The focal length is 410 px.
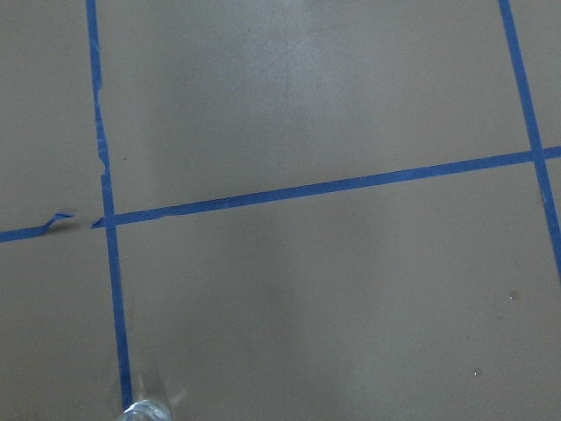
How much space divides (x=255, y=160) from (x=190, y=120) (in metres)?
0.075

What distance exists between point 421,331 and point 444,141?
173 mm

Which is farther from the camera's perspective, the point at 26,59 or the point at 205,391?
the point at 26,59

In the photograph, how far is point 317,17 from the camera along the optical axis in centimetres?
39.2

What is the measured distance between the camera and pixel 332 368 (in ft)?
1.178

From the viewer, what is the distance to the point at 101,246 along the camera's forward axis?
382 mm

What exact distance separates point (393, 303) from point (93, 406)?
0.287m

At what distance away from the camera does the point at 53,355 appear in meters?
0.374

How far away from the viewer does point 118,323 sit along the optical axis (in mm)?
374

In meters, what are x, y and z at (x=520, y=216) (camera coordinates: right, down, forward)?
(0.214, 0.006, 0.363)

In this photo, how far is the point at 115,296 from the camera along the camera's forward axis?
1.235ft

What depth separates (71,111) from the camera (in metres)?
0.397

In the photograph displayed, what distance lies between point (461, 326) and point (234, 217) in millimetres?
225

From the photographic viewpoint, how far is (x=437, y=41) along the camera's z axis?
1.258 feet

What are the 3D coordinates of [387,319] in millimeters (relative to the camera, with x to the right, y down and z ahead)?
(94, 98, 361)

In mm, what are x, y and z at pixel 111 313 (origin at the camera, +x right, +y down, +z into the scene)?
(-157, 97, 375)

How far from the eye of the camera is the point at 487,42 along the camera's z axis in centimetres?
38.1

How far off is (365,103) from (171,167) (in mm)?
193

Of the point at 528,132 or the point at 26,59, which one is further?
the point at 26,59

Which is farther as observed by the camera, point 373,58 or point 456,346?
point 373,58

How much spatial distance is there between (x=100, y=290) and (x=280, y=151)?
213mm
